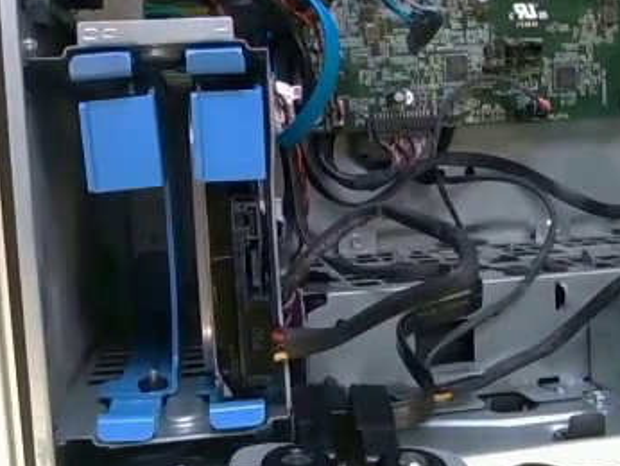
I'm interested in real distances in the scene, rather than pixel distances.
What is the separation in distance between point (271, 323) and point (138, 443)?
52 millimetres

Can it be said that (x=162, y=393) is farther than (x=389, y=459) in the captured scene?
Yes

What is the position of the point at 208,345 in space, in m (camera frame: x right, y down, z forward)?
(-0.031, 0.034, 0.218)

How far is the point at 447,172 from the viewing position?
14.43 inches

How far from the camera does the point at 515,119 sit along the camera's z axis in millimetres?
358

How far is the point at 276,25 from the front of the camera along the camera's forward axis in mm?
269

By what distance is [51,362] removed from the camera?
213 millimetres

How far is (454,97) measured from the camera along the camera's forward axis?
1.142 ft

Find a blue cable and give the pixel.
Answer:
(328, 52)

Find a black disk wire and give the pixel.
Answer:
(425, 357)

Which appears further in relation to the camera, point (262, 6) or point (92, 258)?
point (92, 258)

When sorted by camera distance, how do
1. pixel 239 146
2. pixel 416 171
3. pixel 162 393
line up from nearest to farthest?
1. pixel 239 146
2. pixel 162 393
3. pixel 416 171

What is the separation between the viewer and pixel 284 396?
0.701 ft

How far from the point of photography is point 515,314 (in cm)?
28.4

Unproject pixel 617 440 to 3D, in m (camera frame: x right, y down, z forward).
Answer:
(0.092, 0.062, 0.219)

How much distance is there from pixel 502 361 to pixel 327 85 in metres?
0.126

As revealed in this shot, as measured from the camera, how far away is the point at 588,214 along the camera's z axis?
376mm

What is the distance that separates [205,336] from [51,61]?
9.3 cm

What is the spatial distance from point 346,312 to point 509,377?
0.070 metres
